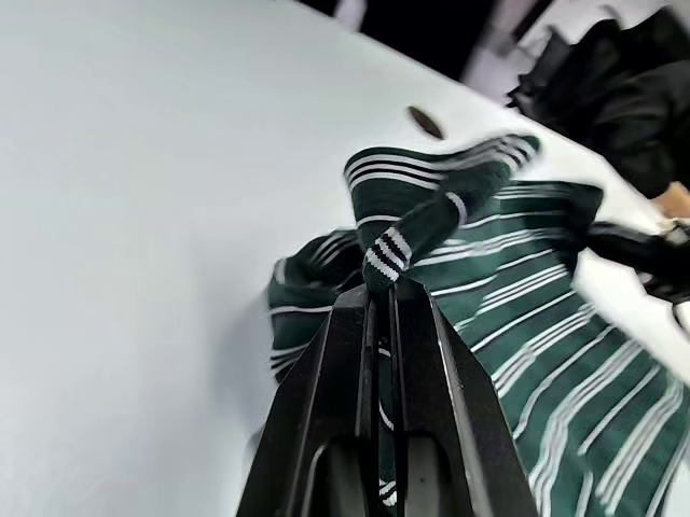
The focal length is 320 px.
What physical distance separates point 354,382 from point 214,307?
0.375 ft

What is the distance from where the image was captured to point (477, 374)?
0.063m

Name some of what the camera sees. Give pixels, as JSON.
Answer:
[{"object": "t-shirt", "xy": [518, 334]}]

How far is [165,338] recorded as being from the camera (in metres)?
0.137

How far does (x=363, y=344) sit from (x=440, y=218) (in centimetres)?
4.3

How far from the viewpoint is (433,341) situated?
0.067 m

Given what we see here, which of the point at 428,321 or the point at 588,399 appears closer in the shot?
the point at 428,321

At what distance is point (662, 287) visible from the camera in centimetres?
25.7

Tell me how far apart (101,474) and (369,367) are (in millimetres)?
110

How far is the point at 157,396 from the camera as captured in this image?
0.126 metres

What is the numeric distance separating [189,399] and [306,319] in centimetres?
5.6

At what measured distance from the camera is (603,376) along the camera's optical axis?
250mm

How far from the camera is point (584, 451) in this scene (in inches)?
7.94

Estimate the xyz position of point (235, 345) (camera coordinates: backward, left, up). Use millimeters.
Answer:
(-150, 55, -32)

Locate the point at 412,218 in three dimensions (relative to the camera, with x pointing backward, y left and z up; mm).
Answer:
(-87, -16, 16)

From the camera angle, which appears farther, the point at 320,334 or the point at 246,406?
the point at 246,406

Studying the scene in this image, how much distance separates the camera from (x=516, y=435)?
18.3 centimetres

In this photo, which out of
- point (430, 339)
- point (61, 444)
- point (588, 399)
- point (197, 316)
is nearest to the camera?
point (430, 339)
